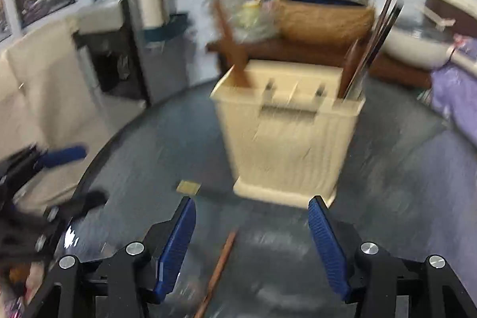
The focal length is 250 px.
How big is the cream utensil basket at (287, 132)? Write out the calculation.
True span ≈ 17.7 cm
Edges: (273, 202), (292, 63)
Span in the image = sqrt((292 - 273)^2 + (202 - 63)^2) = 140 px
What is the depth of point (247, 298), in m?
0.22
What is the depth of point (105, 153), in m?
0.42
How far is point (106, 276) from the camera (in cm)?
6.4
